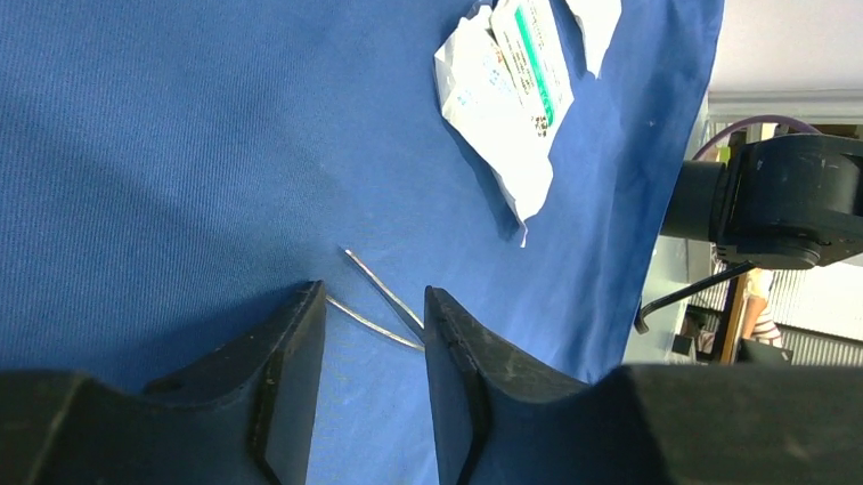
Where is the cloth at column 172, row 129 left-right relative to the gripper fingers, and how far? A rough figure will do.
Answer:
4 centimetres to the left
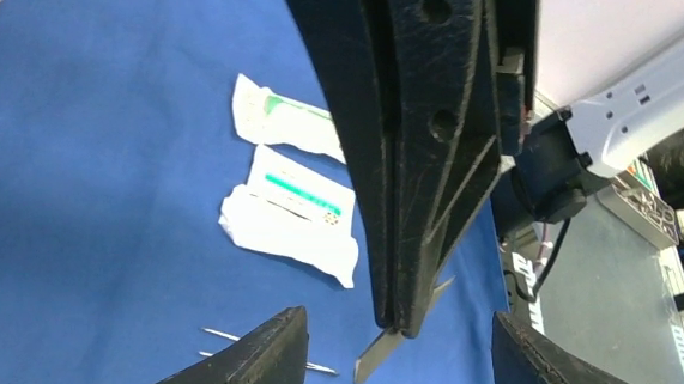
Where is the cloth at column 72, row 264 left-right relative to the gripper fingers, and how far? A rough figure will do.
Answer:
18 centimetres to the left
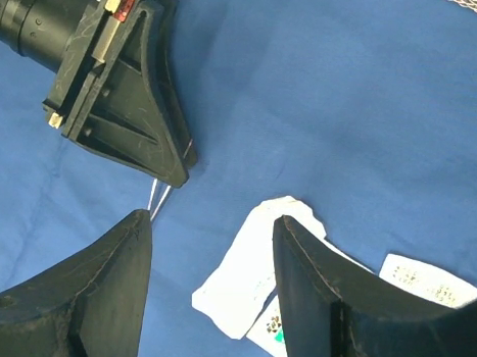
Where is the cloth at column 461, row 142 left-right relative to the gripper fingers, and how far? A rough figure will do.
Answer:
16 centimetres to the right
